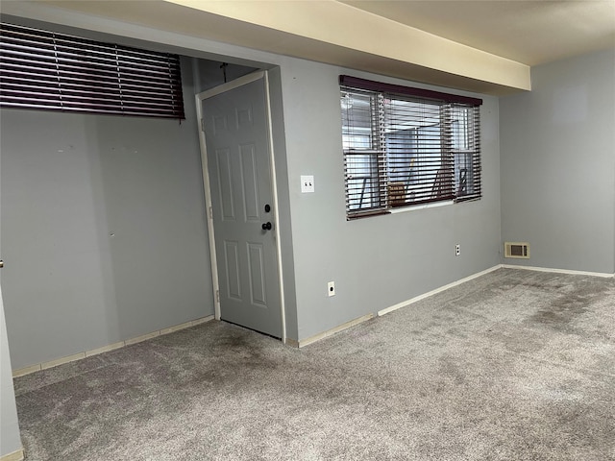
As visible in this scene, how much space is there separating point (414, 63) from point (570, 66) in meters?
2.24

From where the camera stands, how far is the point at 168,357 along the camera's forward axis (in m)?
3.10

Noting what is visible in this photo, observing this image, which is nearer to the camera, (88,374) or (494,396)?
(494,396)

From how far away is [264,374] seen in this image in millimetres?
2764

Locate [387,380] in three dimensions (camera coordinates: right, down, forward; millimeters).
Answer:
(470, 882, 2570)

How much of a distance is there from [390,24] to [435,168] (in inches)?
64.3

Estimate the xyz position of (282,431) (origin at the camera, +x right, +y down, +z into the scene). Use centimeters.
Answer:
(-12, 97, 211)

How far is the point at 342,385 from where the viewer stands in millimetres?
2545

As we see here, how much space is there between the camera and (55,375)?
9.56ft

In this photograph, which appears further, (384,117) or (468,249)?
(468,249)

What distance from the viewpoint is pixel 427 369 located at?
2689 mm

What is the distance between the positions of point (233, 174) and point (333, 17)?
4.62ft

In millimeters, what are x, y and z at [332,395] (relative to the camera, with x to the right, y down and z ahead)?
(141, 916, 2436)

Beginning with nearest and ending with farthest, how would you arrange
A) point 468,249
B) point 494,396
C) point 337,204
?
point 494,396 → point 337,204 → point 468,249

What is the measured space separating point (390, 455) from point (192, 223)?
8.41 feet

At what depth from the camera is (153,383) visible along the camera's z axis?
271cm

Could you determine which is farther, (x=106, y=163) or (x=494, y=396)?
(x=106, y=163)

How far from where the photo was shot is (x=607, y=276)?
4.55m

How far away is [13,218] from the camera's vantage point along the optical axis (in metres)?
2.87

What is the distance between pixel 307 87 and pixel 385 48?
2.05 feet

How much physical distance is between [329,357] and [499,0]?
258 cm

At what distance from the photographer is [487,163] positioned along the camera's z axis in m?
5.05

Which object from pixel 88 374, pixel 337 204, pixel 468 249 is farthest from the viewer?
pixel 468 249
